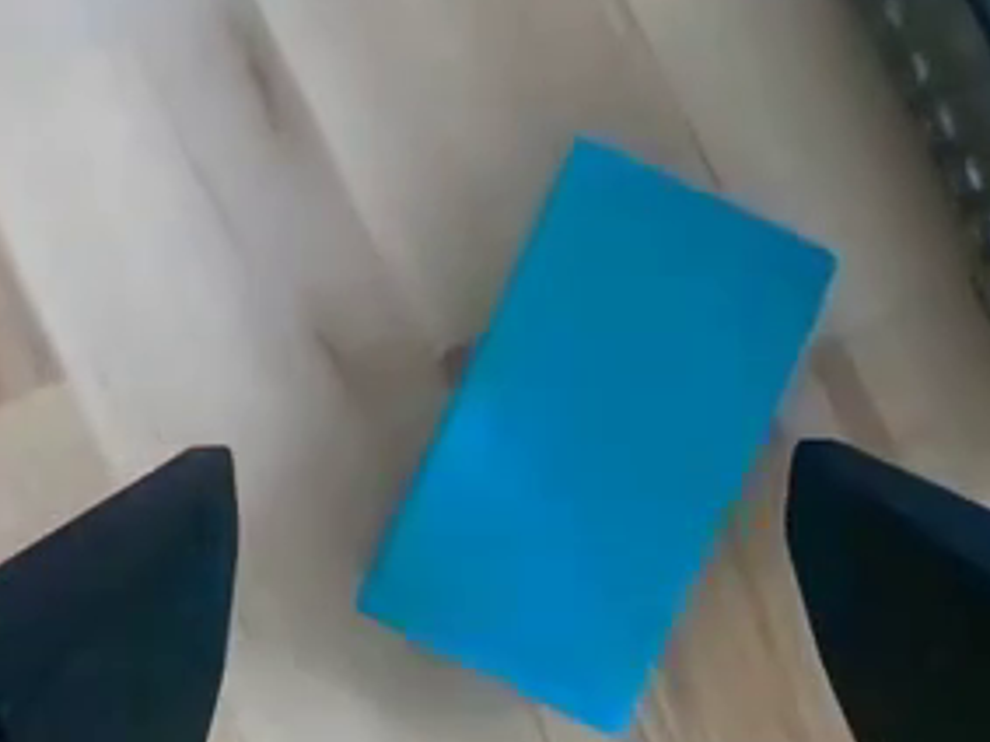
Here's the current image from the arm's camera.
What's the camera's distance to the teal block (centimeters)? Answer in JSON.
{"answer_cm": 13.3}
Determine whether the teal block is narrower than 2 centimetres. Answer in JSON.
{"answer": false}
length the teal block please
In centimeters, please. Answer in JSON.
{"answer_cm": 6.2}
